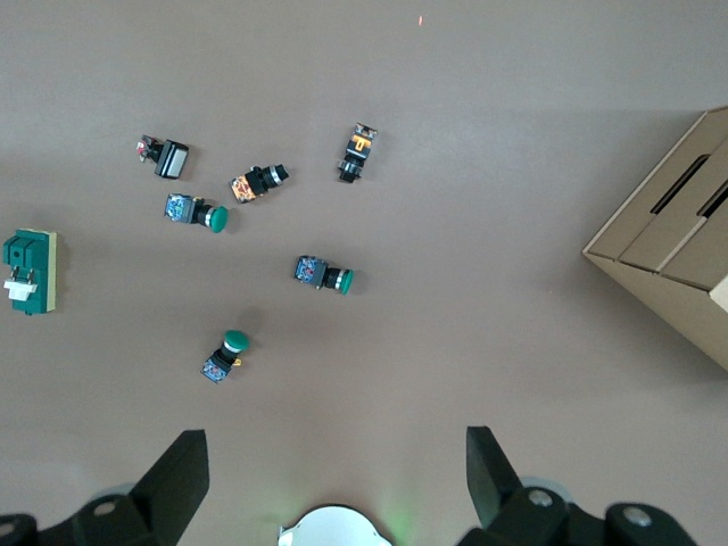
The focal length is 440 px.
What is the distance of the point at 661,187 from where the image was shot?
55.5 centimetres

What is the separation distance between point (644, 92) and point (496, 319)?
1.189 feet

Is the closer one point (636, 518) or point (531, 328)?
point (636, 518)

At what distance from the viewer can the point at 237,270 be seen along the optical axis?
64.9 cm

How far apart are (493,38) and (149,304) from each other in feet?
2.024

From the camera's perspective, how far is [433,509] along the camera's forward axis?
713mm

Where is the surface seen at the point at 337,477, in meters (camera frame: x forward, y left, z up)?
(0.709, 0.048, -0.327)

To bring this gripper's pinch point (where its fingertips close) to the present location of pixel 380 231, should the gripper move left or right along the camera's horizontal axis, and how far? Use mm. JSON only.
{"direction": "right", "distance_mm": 30}

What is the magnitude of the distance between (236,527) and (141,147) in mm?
622

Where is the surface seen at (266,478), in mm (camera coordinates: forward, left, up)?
(714, 163, -332)

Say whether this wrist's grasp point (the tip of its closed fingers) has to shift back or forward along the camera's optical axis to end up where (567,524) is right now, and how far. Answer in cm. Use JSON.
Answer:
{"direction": "back", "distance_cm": 6.7}

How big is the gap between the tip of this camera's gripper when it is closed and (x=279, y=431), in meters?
0.581

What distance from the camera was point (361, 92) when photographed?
23.39 inches

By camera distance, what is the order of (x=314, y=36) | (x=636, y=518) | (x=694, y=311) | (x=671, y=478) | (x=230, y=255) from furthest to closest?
(x=671, y=478), (x=230, y=255), (x=314, y=36), (x=694, y=311), (x=636, y=518)

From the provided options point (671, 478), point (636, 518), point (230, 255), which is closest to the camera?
point (636, 518)

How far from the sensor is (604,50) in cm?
57.2

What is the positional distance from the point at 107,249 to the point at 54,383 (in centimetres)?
24.5

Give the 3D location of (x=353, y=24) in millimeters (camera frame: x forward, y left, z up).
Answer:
(578, 18, 331)

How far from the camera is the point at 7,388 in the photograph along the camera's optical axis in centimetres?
70.1

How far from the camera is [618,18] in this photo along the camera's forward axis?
1.853 ft

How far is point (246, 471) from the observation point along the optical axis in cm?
71.4

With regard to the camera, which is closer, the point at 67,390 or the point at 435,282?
the point at 435,282

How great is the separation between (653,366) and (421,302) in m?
0.363

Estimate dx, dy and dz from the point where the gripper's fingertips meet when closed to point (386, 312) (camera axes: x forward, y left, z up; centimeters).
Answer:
(48.9, -4.0, 0.4)

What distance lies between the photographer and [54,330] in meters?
0.678

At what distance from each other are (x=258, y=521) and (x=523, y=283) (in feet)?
1.900

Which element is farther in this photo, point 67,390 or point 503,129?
point 67,390
